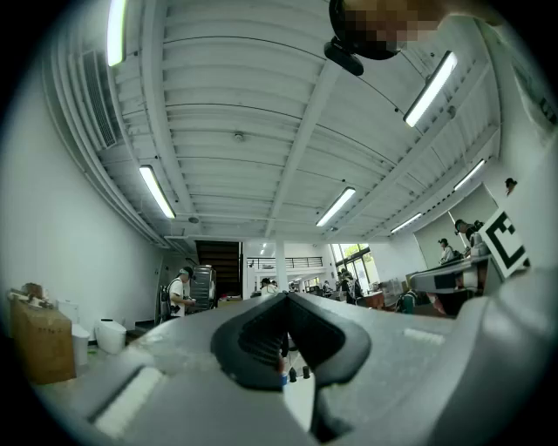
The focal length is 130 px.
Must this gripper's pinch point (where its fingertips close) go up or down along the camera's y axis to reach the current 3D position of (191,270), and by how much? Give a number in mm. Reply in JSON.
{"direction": "down", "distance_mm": 675}

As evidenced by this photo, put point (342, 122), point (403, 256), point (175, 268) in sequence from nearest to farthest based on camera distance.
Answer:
point (342, 122), point (175, 268), point (403, 256)

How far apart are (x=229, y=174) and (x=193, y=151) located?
61.8 centimetres

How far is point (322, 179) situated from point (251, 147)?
1241 millimetres

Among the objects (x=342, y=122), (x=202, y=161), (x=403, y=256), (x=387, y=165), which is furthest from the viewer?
(x=403, y=256)

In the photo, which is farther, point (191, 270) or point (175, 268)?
point (175, 268)

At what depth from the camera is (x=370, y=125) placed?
1261 millimetres

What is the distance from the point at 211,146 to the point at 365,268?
24.161 feet

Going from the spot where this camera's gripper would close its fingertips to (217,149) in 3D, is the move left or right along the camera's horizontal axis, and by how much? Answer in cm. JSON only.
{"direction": "left", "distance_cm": 85.4}

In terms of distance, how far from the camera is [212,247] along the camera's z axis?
3.447m

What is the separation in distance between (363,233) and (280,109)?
448.4 cm

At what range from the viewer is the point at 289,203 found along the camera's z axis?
8.502 ft

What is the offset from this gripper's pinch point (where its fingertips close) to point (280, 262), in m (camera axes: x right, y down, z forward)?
(-0.068, 0.849, 3.121)

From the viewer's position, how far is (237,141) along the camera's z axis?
1421mm

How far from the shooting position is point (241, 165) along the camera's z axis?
172.6 centimetres

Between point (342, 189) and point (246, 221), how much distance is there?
2.180 meters

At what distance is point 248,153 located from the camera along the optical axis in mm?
1590

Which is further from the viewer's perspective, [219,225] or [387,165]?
[219,225]

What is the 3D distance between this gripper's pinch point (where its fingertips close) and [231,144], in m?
1.843

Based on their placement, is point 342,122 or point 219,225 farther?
point 219,225

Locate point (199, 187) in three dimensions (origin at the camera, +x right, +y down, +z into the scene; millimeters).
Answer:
(-1411, -663, 1960)

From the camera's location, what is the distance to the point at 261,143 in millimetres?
1485

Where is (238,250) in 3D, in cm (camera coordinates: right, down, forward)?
(-130.1, 69.9, 372.7)

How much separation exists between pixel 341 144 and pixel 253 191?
5.129ft

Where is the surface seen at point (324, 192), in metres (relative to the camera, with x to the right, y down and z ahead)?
(0.796, -0.659, 2.382)

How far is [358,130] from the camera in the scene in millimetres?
1346

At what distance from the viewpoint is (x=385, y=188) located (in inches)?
80.39
